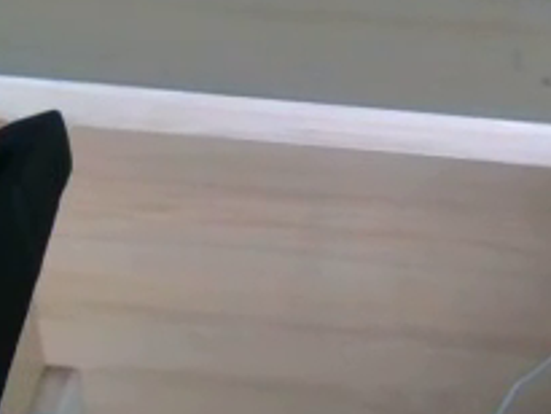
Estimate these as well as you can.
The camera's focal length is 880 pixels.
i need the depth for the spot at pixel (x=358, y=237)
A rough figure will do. 91cm.
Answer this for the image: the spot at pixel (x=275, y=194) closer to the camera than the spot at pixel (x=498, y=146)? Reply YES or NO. NO.
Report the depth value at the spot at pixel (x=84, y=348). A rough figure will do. 107cm.
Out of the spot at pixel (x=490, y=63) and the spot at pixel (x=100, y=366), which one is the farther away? The spot at pixel (x=100, y=366).
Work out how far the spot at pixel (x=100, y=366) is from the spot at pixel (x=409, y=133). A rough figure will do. 86cm.
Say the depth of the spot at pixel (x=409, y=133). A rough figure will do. 31cm.
